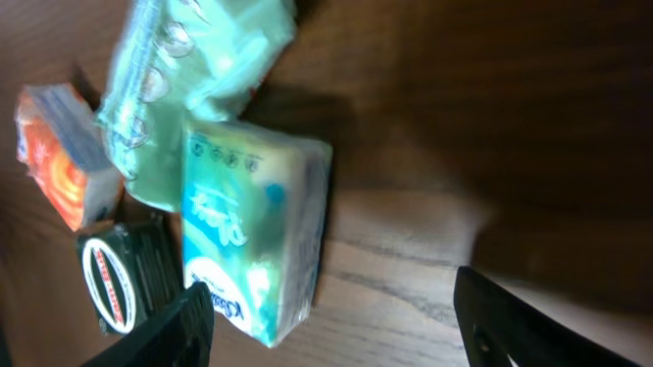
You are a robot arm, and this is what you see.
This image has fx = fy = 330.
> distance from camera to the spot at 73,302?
283 millimetres
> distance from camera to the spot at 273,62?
123 millimetres
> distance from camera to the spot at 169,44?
108 millimetres
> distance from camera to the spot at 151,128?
120 millimetres
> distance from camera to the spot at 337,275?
128 millimetres
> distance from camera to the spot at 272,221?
100 millimetres
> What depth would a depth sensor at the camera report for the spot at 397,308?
117 millimetres
